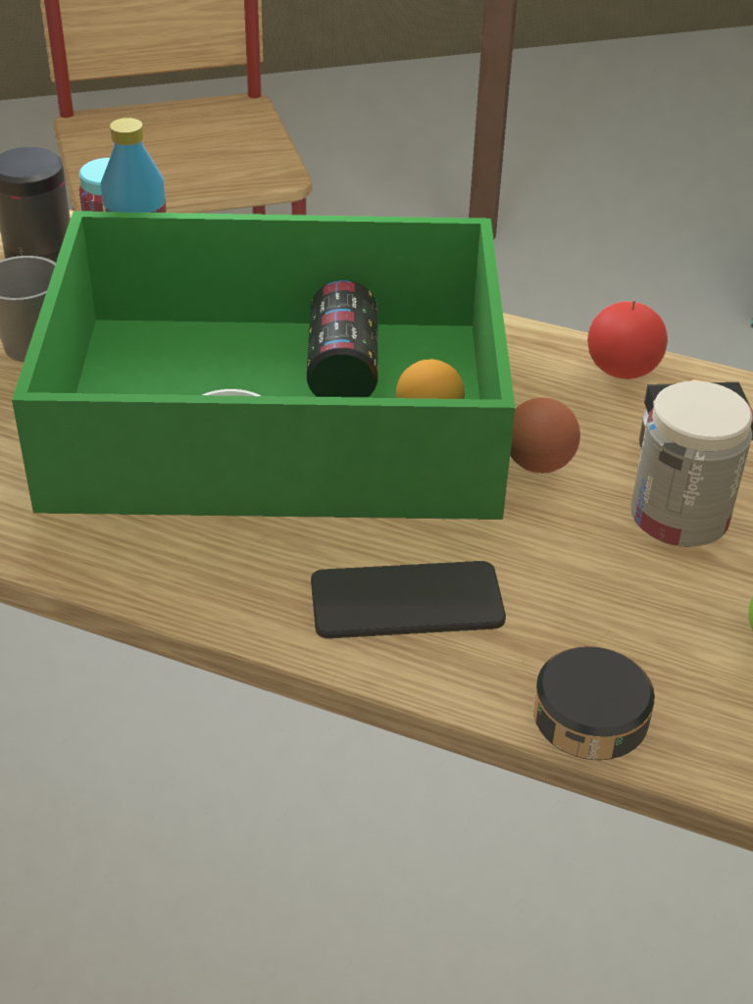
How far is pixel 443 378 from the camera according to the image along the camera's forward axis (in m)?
1.228

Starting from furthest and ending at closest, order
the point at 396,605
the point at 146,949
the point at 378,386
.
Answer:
the point at 146,949, the point at 378,386, the point at 396,605

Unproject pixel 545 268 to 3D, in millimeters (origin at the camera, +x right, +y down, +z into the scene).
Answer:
(394, -545, 3213)

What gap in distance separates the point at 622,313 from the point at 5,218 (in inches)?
25.05

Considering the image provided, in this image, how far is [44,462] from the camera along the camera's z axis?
1.135 metres

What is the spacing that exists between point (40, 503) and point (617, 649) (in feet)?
1.617

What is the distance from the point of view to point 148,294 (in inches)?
53.88

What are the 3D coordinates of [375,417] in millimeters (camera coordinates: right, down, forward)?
(-1, -68, 1105)

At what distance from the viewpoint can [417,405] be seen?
1099 mm

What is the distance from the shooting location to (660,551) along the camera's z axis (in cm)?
115.3

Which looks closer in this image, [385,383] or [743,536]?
[743,536]

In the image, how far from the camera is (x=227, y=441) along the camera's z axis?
1.121m

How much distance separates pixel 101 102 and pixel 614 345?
2875mm

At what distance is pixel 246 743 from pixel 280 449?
110.3 centimetres

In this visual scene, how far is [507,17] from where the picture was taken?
2.931 m

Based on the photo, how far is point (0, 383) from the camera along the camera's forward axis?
1.309 metres

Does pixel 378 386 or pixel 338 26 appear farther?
pixel 338 26
